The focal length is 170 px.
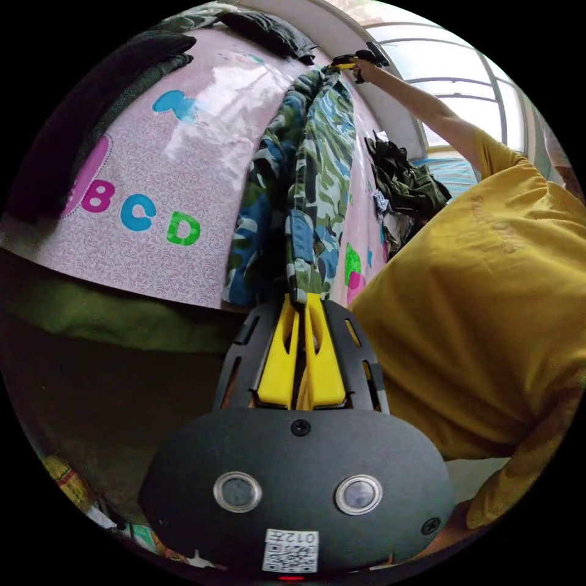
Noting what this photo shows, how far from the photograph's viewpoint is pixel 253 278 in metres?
0.217

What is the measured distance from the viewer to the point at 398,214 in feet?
2.578

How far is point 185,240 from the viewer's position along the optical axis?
15.8 centimetres

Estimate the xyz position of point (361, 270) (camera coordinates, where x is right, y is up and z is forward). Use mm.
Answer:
(207, 87, 515)

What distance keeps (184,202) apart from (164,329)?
143 mm

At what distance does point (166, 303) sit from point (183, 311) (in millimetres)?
21

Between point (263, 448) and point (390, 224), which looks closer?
point (263, 448)

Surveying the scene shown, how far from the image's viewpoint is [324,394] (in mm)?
62

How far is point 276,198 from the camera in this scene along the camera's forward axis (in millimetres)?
238

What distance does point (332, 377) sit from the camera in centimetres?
6.8

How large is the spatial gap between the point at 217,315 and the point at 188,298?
1.75 inches

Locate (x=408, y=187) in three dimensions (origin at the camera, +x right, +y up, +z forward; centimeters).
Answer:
(63.2, 61.7, 71.2)

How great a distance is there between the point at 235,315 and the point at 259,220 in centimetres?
13.2

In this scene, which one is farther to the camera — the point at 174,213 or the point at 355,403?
the point at 174,213

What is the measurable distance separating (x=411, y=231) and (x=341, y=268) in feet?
2.568

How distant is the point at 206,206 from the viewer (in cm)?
17.3

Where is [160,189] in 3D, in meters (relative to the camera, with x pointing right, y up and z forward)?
(-0.148, 0.118, 0.128)

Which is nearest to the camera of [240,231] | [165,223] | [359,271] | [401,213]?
[165,223]

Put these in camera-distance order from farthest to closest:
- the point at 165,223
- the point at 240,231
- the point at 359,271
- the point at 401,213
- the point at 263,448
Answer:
the point at 401,213
the point at 359,271
the point at 240,231
the point at 165,223
the point at 263,448

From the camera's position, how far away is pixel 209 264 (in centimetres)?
18.0

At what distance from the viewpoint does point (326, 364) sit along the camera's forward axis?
0.074m

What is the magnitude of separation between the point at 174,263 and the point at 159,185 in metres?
0.092

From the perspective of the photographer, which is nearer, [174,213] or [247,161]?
[174,213]
